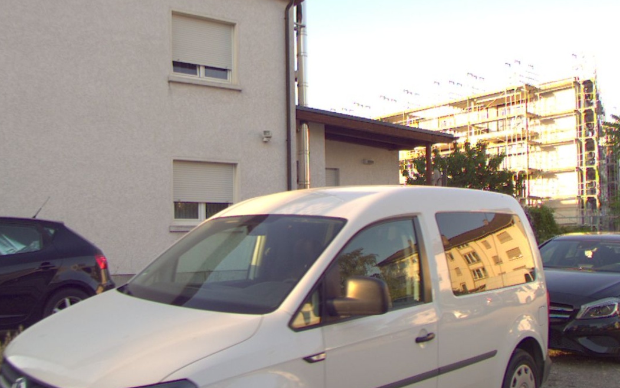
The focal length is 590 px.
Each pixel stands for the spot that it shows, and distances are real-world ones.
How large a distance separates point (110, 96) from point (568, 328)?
292 inches

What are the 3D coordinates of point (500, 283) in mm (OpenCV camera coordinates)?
(1301, 604, 4364)

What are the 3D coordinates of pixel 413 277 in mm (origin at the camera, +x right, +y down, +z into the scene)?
(631, 512, 3839)

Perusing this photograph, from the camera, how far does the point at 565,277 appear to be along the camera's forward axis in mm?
7446

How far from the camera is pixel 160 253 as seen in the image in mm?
4059

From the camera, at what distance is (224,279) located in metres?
3.34

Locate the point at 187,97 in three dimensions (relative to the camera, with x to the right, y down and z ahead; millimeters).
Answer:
(-2254, -1708, 10637)

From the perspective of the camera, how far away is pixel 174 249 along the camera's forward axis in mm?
3998

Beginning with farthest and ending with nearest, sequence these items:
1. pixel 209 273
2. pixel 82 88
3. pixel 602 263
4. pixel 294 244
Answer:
pixel 82 88 > pixel 602 263 > pixel 209 273 > pixel 294 244

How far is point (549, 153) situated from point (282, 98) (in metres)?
41.1

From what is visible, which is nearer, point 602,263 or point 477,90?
point 602,263

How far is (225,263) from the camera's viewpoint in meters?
3.39

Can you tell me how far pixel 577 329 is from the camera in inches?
274

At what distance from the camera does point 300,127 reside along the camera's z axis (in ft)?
41.9

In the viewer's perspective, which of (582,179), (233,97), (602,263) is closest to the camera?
(602,263)

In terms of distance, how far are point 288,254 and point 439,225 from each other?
4.03 feet

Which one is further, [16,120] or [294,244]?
[16,120]

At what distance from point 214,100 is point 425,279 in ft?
26.1

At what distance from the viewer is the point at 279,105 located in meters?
11.9

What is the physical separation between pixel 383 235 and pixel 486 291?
32.2 inches

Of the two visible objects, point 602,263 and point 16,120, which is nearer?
point 602,263

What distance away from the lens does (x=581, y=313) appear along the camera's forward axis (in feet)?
22.8

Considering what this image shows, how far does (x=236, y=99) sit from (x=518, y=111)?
39.8 meters
